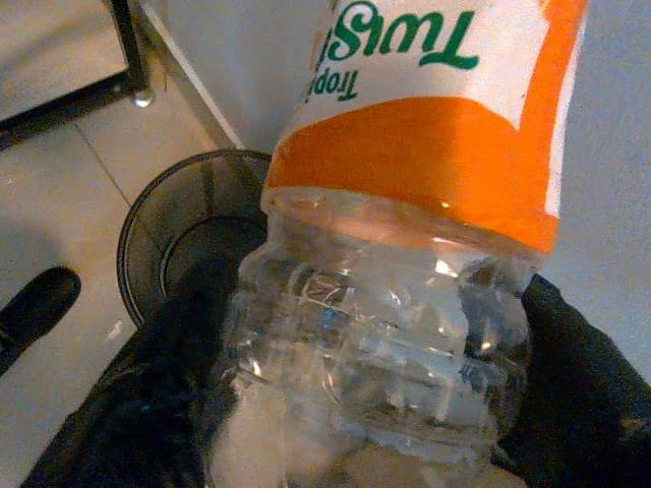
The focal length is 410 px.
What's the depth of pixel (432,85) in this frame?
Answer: roughly 65 mm
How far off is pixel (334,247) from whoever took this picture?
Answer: roughly 72 mm
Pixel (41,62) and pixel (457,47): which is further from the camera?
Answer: pixel (41,62)
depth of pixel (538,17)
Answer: roughly 68 mm
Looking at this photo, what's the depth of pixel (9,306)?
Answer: roughly 562 mm
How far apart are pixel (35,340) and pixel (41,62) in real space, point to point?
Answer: roughly 404 mm
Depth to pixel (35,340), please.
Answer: roughly 576 mm
